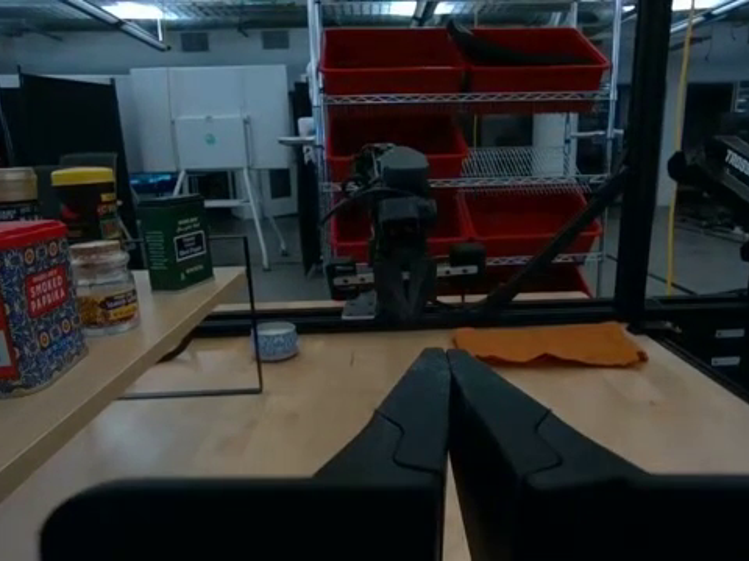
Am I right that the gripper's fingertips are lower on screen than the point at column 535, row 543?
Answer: no
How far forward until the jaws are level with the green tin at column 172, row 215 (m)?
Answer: 0.335 metres
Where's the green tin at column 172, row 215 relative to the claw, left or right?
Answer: left
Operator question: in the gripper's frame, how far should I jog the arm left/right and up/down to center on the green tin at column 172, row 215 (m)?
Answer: 0.212 metres left, then 0.037 metres down
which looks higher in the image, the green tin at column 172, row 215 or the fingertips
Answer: the green tin at column 172, row 215
